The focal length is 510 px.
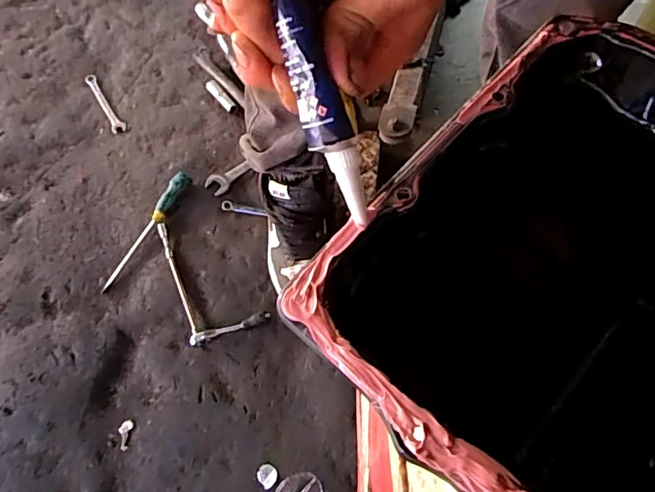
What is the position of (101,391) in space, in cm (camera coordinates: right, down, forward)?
(-34.8, 22.3, 79.7)

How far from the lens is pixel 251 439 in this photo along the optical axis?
76.0cm

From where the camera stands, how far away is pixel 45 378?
804 mm

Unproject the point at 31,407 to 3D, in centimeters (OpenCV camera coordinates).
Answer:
(-44.7, 24.4, 78.7)

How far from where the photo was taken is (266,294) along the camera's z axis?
84.1 centimetres

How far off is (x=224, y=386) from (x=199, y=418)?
0.187 feet

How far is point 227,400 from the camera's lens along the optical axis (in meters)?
0.786

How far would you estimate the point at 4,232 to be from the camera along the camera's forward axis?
92.1 centimetres

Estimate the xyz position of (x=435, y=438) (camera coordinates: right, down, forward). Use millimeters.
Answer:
(42, 76, 199)

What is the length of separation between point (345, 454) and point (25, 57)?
1030 millimetres

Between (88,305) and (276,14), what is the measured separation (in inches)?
30.20

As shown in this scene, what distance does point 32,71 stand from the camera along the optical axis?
3.539 feet

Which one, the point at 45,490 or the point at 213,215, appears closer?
the point at 45,490

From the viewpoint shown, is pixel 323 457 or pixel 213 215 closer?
pixel 323 457

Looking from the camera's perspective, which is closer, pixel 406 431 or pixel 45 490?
pixel 406 431

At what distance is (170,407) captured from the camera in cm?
78.8

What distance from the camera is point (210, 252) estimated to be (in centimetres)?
87.9

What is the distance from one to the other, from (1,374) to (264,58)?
0.800 metres

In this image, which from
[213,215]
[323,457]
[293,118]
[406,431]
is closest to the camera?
[406,431]

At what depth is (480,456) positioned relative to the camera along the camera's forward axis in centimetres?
19.4

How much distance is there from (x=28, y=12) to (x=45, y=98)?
0.262 metres

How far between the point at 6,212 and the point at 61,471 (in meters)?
0.471

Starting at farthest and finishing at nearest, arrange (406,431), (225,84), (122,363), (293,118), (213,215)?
(225,84)
(213,215)
(122,363)
(293,118)
(406,431)
